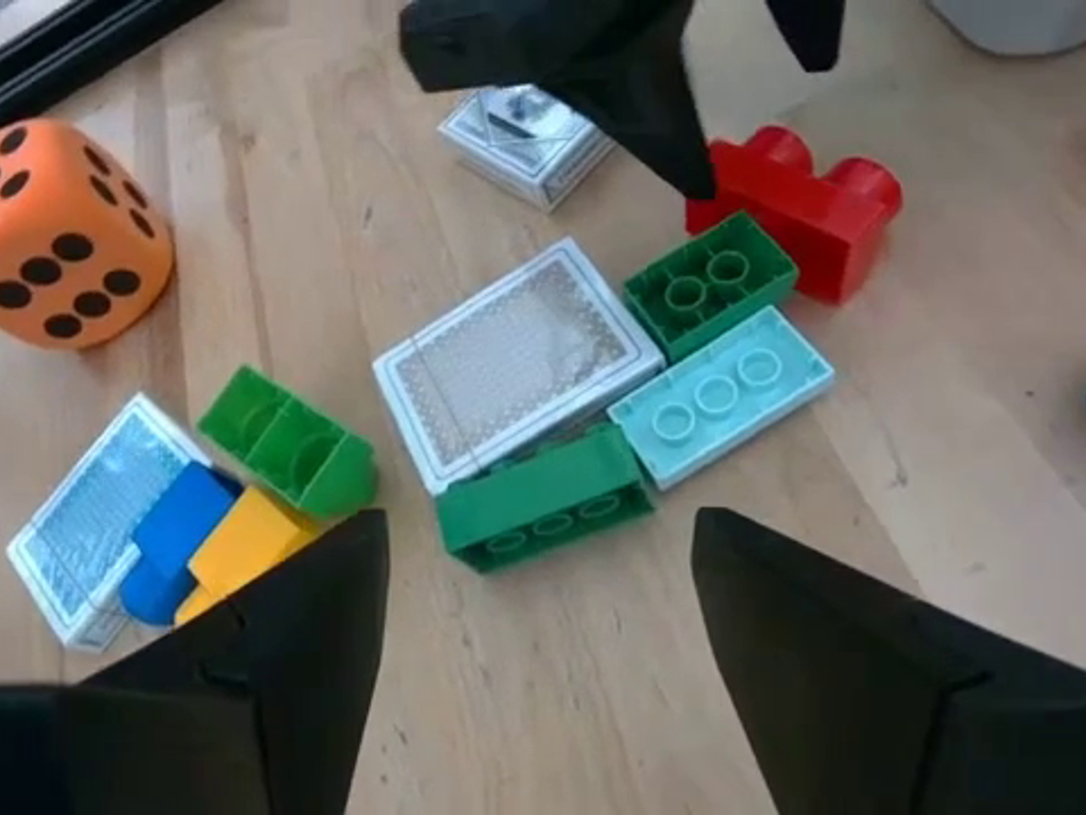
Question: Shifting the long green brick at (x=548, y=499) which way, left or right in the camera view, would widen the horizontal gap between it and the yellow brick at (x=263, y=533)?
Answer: right

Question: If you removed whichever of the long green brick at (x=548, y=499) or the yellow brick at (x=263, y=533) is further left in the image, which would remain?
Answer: the long green brick

